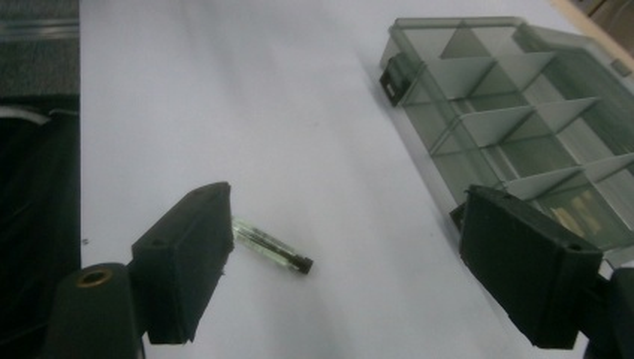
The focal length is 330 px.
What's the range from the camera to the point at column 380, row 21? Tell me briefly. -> Along the camera's viewing axis, the point at column 380, row 21 is 31.4 centimeters out.
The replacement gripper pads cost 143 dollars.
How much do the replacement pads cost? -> 143 dollars
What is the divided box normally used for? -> Sorting and storing small items
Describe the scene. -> A small clear tube with a dark end lies on a white surface between two black gripper fingers. A transparent box divided into compartments sits at the upper right. A dark area is visible along the left edge.
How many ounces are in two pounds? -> 32 ounces
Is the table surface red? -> No, the surface is white.
